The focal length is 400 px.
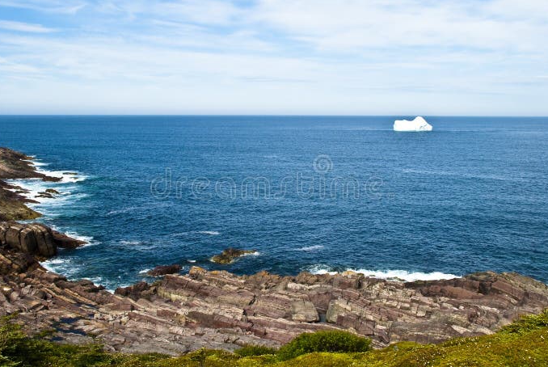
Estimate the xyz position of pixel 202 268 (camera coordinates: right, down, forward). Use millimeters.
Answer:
(-10954, 13086, 61106)

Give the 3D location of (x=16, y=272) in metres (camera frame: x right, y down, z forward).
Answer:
(-36.59, 12.72, 56.62)

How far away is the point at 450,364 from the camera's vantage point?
802 inches

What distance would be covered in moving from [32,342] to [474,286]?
5016cm

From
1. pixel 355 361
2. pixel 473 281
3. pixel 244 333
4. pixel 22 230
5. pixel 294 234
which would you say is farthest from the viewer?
pixel 294 234

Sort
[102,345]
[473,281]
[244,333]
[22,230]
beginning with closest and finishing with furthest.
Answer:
[102,345], [244,333], [473,281], [22,230]

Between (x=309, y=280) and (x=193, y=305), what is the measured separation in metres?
16.6

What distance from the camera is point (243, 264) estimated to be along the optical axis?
64.7 metres

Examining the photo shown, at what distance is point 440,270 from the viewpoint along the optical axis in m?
61.8

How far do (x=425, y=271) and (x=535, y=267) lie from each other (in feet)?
55.1

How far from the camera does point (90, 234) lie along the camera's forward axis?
76356mm

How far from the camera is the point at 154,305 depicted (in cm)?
4934

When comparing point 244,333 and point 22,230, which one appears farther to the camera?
point 22,230

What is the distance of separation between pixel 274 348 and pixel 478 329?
21.7 meters

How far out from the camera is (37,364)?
27.4 m

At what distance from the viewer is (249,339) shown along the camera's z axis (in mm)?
42260

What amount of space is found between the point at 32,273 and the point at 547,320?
5990cm

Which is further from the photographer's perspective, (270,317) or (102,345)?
(270,317)

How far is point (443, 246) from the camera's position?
232ft

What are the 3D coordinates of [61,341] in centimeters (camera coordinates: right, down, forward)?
(-2082, 1546, 3907)

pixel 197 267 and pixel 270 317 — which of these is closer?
pixel 270 317

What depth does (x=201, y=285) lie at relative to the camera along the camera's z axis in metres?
54.2

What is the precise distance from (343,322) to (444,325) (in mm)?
10752
